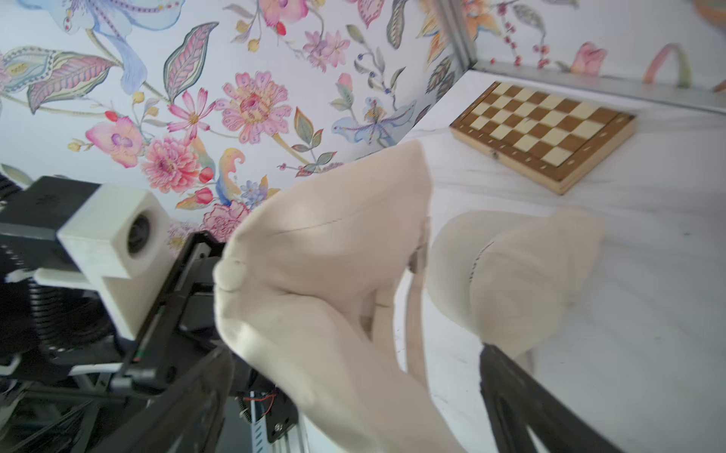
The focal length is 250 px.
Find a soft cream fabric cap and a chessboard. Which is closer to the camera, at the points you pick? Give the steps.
Soft cream fabric cap: at (510, 265), depth ≈ 26.8 cm
Chessboard: at (550, 136), depth ≈ 37.7 cm
Depths: 26.8 < 37.7
Answer: soft cream fabric cap
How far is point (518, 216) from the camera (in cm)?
38.2
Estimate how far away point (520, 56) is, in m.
0.534
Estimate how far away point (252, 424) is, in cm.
50.0
